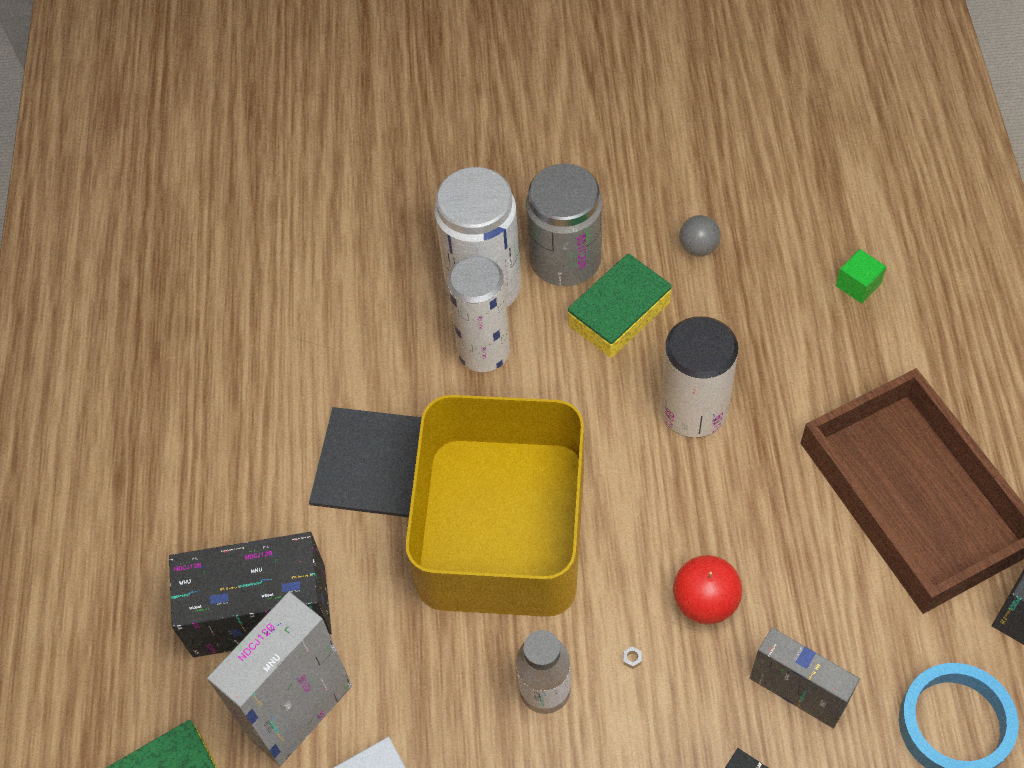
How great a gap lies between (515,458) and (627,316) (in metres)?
0.18

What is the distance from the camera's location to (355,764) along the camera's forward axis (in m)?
1.23

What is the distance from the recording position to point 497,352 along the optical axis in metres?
1.42

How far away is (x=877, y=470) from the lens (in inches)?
53.76

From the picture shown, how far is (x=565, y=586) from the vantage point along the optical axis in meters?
1.26

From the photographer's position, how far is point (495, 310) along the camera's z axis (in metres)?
1.35

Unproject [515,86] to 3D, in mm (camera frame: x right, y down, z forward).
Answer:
(4, -337, 1631)

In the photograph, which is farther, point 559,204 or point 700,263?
point 700,263

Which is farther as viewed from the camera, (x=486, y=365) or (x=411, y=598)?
(x=486, y=365)

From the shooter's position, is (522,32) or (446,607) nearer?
(446,607)

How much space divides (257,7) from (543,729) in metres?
0.94

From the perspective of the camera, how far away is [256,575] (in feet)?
4.13

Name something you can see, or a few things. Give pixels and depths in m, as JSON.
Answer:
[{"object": "tile", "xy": [367, 462], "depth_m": 1.392}, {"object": "can", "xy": [479, 313], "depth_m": 1.345}]

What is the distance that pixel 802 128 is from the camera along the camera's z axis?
158.1cm

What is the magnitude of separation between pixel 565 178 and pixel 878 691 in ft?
1.85

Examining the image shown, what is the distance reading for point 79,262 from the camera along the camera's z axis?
1.53m

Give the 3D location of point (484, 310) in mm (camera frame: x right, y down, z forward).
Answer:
(-26, -69, 1343)

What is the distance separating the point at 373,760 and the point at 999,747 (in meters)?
0.53
